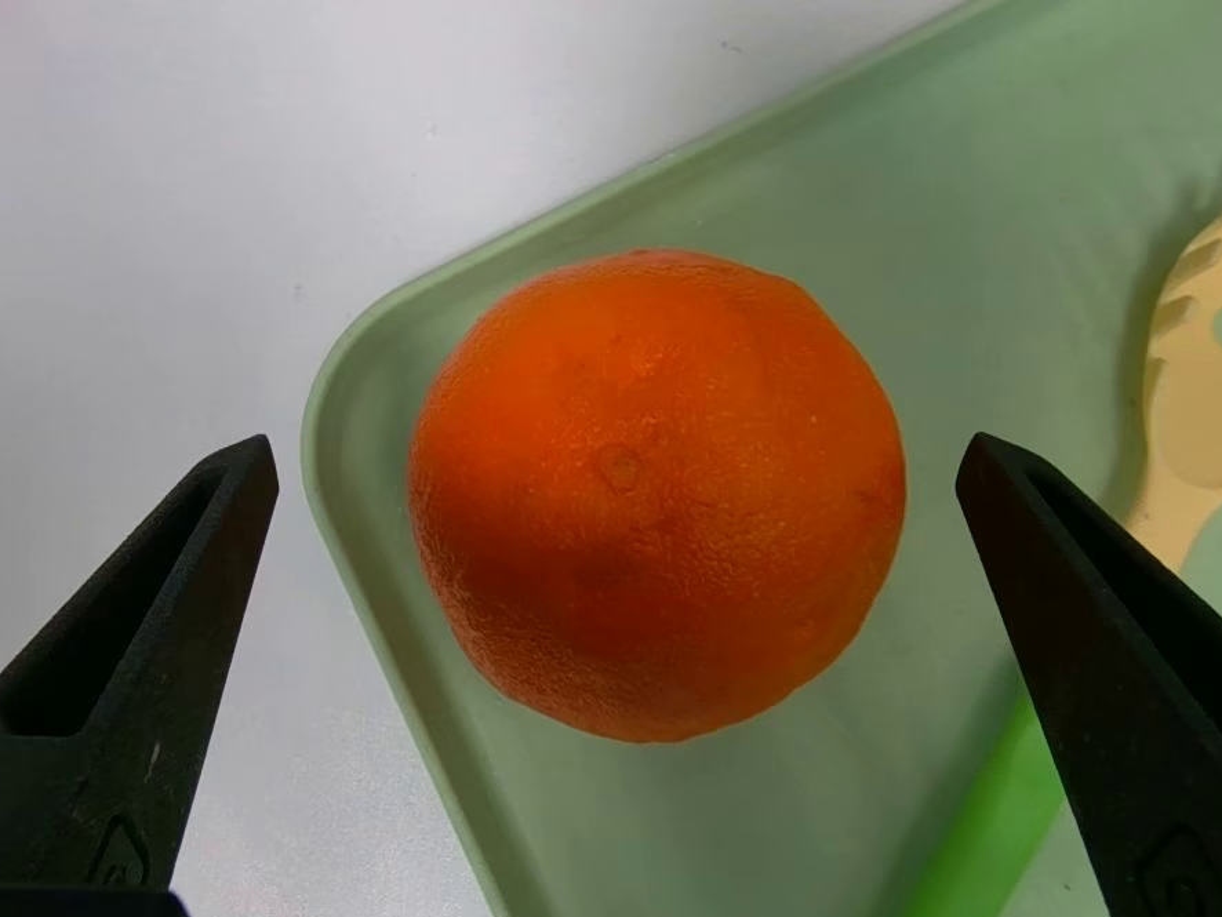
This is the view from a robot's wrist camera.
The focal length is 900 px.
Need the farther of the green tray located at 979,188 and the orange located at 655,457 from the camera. green tray
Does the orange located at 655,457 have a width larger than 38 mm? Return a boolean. true
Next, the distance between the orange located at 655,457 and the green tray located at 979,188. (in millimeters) 119
